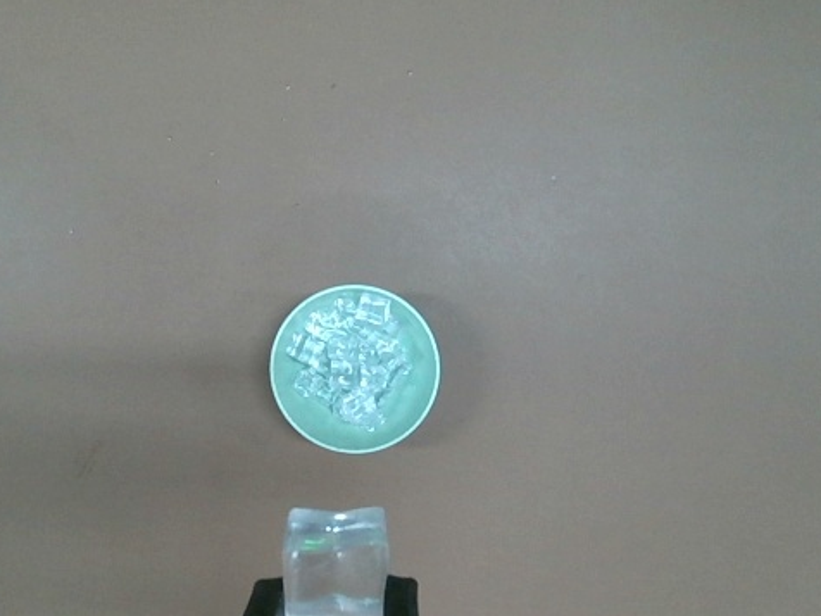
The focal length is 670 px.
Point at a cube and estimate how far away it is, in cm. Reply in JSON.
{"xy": [335, 565], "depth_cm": 17.0}
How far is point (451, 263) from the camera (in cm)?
56.7
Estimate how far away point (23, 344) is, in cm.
58.6
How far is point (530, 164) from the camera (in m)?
0.555
